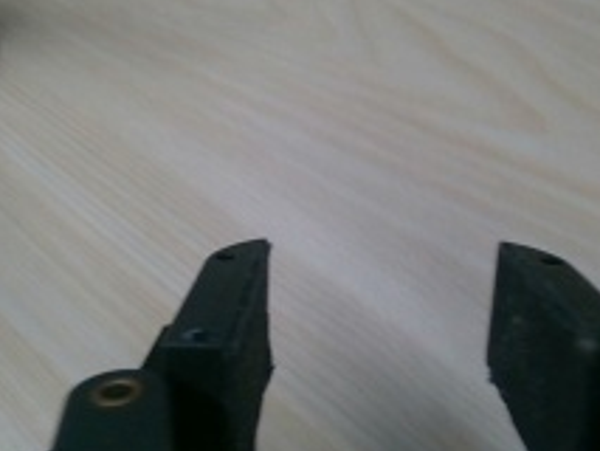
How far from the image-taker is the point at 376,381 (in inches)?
5.37

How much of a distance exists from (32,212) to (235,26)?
91 mm

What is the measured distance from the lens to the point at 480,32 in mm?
195

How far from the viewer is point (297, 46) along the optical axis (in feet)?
0.662

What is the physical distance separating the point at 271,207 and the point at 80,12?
0.118m

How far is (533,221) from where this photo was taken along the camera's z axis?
15.4 cm

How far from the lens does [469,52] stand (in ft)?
0.624

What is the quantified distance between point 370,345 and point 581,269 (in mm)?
54

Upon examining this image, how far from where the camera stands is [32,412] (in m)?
0.143

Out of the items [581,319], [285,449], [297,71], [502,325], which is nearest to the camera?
[581,319]

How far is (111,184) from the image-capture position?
17.9 centimetres

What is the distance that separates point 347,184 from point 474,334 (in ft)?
0.175

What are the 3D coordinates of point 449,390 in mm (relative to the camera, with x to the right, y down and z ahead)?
(33, 36, 133)

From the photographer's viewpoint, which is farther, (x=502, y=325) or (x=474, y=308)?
(x=474, y=308)

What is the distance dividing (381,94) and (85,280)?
0.100 meters

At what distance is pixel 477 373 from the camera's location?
13.4cm

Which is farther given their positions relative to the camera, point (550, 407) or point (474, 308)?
point (474, 308)

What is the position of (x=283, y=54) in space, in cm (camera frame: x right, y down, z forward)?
(-0.5, -5.5, 20.0)

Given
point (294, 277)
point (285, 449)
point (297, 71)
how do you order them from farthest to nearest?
point (297, 71) → point (294, 277) → point (285, 449)

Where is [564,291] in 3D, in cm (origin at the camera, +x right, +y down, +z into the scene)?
(3.5, 0.9, 7.9)

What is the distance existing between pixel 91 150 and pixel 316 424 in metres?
0.108

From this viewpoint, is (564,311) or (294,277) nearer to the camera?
(564,311)

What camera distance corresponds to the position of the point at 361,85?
0.616 feet
